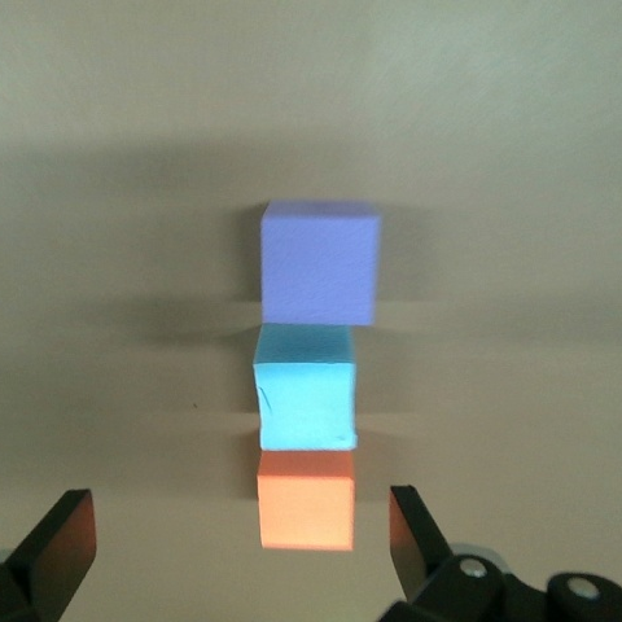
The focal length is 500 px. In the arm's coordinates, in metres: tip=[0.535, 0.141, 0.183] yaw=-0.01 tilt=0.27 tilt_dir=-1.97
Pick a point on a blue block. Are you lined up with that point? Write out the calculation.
Blue block: pixel (305, 366)
Going straight down, the gripper lands at: (284, 304)
Error right in the image ≈ 0.015 m
Error up in the image ≈ -0.014 m
Image right, in the arm's axes = (cos(yaw), sin(yaw)) = (cos(-0.01), sin(-0.01)) = (1.000, -0.010)
Image up, in the arm's axes = (-sin(yaw), cos(yaw)) = (0.010, 1.000)
Move = error right * image right + error up * image up = 0.015 * (1.000, -0.010) + (-0.014) * (0.010, 1.000) = (0.015, -0.014) m
New position = tip + move = (0.535, 0.141) + (0.015, -0.014) = (0.550, 0.127) m
Distance to move = sqrt(0.015^2 + (-0.014)^2) = 0.021 m
Lined up (within 0.02 m)? 0.021 >= 0.02, so no
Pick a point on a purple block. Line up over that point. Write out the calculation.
Purple block: pixel (319, 245)
Going straight down, the gripper lands at: (284, 304)
Error right in the image ≈ 0.022 m
Error up in the image ≈ 0.056 m
Image right, in the arm's axes = (cos(yaw), sin(yaw)) = (cos(-0.01), sin(-0.01)) = (1.000, -0.010)
Image up, in the arm's axes = (-sin(yaw), cos(yaw)) = (0.010, 1.000)
Move = error right * image right + error up * image up = 0.022 * (1.000, -0.010) + 0.056 * (0.010, 1.000) = (0.023, 0.056) m
New position = tip + move = (0.535, 0.141) + (0.023, 0.056) = (0.558, 0.197) m
Distance to move = sqrt(0.023^2 + 0.056^2) = 0.061 m
Lined up before moving (within 0.02 m)? 0.061 >= 0.02, so no
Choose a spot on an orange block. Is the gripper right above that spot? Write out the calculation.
Orange block: pixel (305, 486)
Going straight down, the gripper lands at: (284, 304)
Error right in the image ≈ 0.017 m
Error up in the image ≈ -0.103 m
Image right, in the arm's axes = (cos(yaw), sin(yaw)) = (cos(-0.01), sin(-0.01)) = (1.000, -0.010)
Image up, in the arm's axes = (-sin(yaw), cos(yaw)) = (0.010, 1.000)
Move = error right * image right + error up * image up = 0.017 * (1.000, -0.010) + (-0.103) * (0.010, 1.000) = (0.016, -0.103) m
New position = tip + move = (0.535, 0.141) + (0.016, -0.103) = (0.551, 0.038) m
Distance to move = sqrt(0.016^2 + (-0.103)^2) = 0.104 m
Lined up (within 0.02 m)? 0.104 >= 0.02, so no
